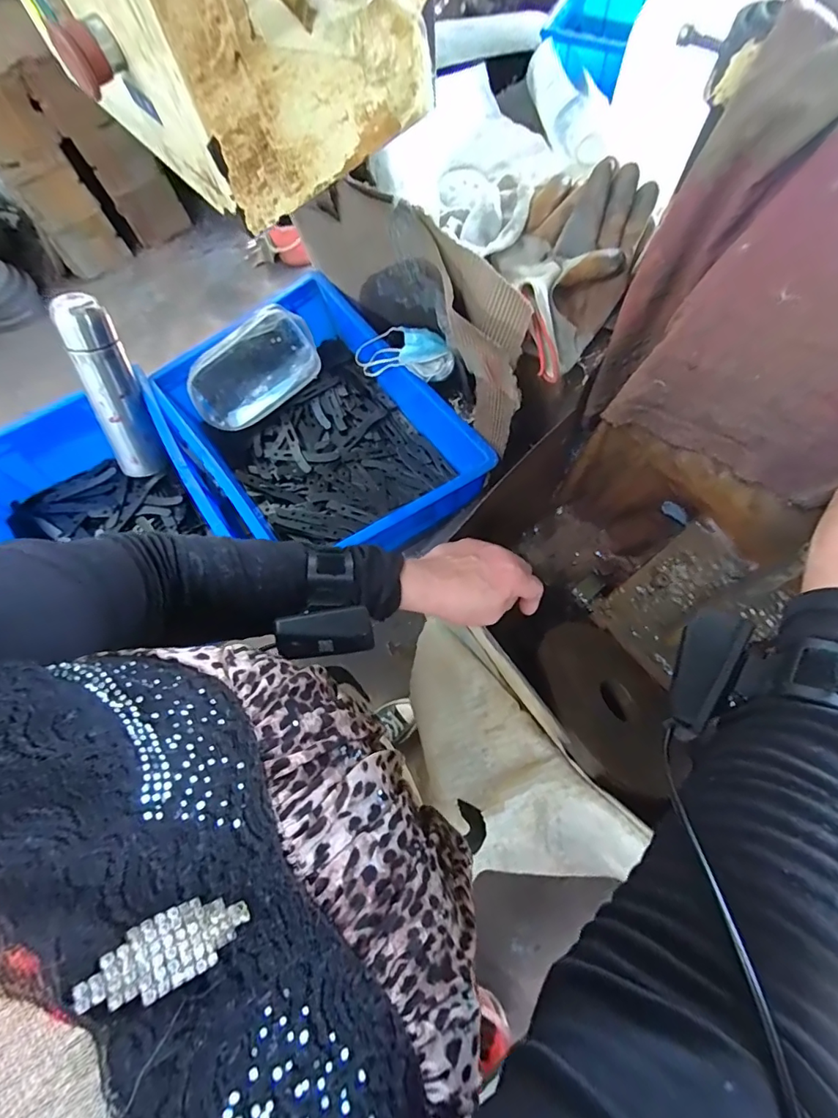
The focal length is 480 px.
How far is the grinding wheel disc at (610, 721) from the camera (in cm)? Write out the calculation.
Opposite edges: (538, 649), (668, 790)
Real size ≈ 20.0 cm
Size in the image = sqrt((668 - 538)^2 + (790 - 649)^2) = 192 px
Distance from the camera = focal length * real size / size in the image = 480 * 20.0 / 192 = 50.0 cm
